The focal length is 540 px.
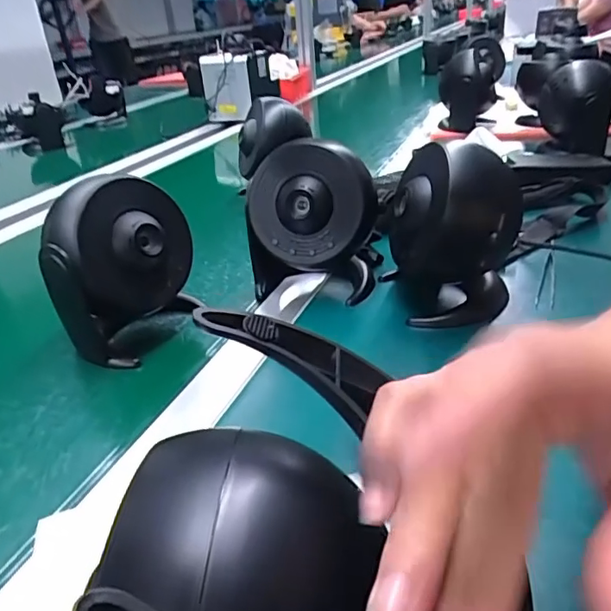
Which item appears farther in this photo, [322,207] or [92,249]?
[322,207]

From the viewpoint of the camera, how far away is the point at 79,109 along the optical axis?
4.700 feet

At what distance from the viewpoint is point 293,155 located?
0.462m

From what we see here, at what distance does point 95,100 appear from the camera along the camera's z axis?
1.424 meters

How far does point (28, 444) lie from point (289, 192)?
0.901ft

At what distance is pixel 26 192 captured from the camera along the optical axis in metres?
1.405

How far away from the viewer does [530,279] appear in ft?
1.681

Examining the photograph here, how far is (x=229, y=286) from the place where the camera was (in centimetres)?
53.4

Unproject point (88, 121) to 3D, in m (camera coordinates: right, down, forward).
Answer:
(-0.582, -0.494, 1.453)

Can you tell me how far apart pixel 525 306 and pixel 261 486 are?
35.7 cm

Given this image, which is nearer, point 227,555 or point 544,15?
point 227,555

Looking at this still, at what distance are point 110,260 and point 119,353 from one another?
7.6 centimetres

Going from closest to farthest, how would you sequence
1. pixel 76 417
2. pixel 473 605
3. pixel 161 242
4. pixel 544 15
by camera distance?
pixel 473 605 < pixel 76 417 < pixel 161 242 < pixel 544 15

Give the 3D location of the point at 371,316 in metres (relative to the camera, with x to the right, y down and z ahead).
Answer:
(0.057, 0.009, 0.471)

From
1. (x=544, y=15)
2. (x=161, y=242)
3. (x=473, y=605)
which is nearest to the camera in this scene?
(x=473, y=605)

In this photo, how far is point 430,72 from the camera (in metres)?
1.874

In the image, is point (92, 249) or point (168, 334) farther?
point (168, 334)

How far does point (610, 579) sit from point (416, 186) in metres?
0.352

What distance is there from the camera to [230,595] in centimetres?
14.5

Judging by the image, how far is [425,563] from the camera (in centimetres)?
11.0

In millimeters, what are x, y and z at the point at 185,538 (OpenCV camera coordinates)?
(-36, 70, 163)

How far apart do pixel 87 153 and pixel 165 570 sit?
5.140ft

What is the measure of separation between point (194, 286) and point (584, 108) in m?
0.628
